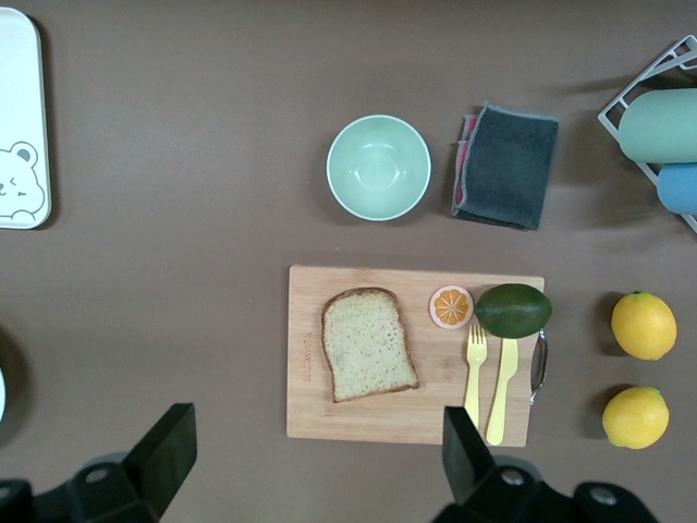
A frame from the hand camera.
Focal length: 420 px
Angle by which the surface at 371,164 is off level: 9°
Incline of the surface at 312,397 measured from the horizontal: 1°
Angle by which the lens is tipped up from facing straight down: 8°
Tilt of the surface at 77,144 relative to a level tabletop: 0°
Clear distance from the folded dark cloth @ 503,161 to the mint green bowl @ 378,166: 3.8 cm
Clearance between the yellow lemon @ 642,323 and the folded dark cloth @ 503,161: 14.1 cm
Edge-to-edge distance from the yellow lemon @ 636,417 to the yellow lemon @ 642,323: 4.6 cm
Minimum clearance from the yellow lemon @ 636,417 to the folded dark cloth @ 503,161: 24.4 cm
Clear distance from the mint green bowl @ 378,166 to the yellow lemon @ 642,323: 28.7 cm
